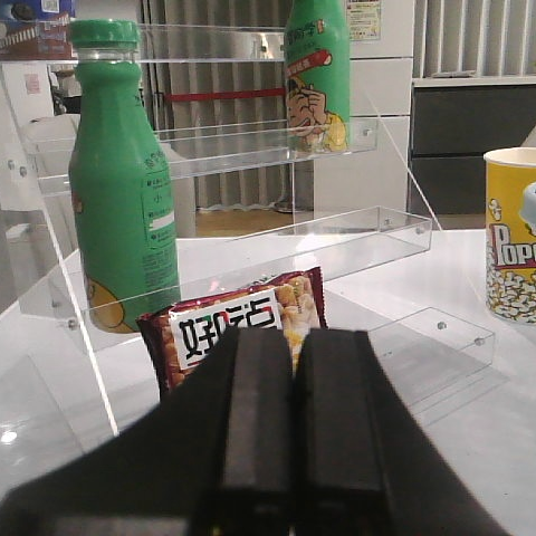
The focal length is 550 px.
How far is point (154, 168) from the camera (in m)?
0.36
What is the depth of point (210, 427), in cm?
8.0
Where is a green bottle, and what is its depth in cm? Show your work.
Pixel: (118, 172)
Endpoints: (70, 180), (168, 167)
Apparent span = √((168 − 70)² + (180 − 167)²) = 99 px
True span ≈ 6.2 cm
Distance = focal length × true span ÷ apparent span = 550 × 6.2 ÷ 99 = 34.4 cm
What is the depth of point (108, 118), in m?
0.35
